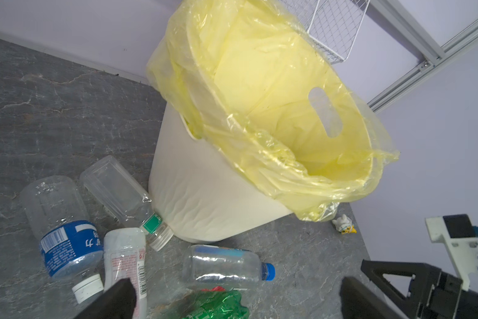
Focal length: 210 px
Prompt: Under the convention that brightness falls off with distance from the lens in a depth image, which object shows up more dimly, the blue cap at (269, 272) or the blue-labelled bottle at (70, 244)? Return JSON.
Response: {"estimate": "the blue cap"}

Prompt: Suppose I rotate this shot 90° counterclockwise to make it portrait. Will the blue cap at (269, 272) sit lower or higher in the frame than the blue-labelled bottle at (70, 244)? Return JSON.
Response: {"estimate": "higher"}

